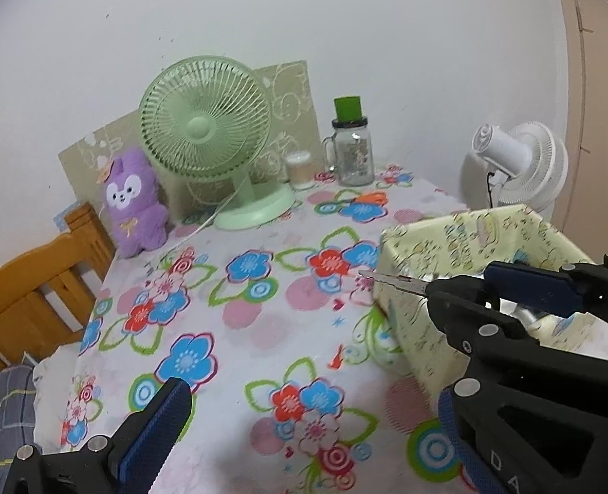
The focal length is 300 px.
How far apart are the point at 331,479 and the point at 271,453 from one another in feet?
0.190

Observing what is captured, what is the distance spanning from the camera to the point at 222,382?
283 mm

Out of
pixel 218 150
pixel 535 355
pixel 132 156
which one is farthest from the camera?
pixel 132 156

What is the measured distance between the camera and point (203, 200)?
67.6 cm

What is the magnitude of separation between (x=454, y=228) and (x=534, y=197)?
551 millimetres

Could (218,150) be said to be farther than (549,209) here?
No

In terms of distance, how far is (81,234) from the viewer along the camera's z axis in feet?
1.840

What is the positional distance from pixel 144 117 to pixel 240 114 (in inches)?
6.16

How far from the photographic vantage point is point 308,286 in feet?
1.251

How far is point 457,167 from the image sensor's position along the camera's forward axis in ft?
2.689

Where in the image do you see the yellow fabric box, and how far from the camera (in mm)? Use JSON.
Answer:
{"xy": [451, 247], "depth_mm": 290}

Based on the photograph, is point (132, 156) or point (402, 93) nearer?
point (132, 156)

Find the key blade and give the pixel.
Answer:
(395,281)

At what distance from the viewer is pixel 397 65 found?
62.6 centimetres

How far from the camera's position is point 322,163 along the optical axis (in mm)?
715

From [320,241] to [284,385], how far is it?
247 mm

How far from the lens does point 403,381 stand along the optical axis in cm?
24.5

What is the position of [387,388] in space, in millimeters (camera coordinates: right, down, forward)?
(77, 127, 243)

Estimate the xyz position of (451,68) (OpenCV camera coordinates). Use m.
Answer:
(0.392, -0.513, 0.651)
